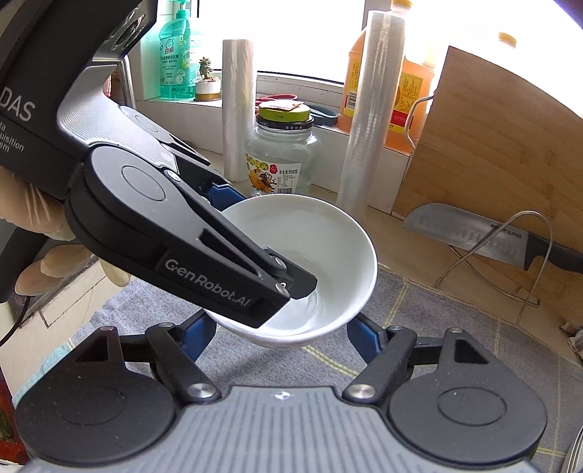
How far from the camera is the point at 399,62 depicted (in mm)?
231

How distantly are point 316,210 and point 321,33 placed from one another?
49.2 cm

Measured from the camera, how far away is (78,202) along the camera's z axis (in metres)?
0.06

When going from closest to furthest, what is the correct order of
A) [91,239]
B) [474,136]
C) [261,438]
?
[261,438]
[91,239]
[474,136]

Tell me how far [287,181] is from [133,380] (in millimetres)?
350

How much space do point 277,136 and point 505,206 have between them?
0.31 m

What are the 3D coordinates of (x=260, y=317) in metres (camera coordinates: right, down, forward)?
(-0.008, 0.026, 0.101)

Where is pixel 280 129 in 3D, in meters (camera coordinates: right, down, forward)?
(-0.002, -0.159, 0.337)

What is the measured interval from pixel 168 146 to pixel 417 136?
0.34 meters

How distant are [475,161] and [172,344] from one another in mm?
353

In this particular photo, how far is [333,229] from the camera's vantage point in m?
0.17

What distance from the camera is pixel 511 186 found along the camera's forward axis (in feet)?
0.77

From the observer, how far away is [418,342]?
0.292 feet

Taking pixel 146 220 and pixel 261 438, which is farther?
pixel 146 220

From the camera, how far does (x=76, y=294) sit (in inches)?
10.43

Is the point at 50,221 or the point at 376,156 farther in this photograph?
the point at 376,156

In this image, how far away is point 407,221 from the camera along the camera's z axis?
12.78 inches

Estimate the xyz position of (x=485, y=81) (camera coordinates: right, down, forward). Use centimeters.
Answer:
(25.7, -21.1, 21.7)

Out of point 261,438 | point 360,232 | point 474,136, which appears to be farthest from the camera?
point 474,136

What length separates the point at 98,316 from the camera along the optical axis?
0.24 m

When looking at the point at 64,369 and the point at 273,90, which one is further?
the point at 273,90

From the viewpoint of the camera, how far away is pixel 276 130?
341mm

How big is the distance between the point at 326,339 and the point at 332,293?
10.4cm
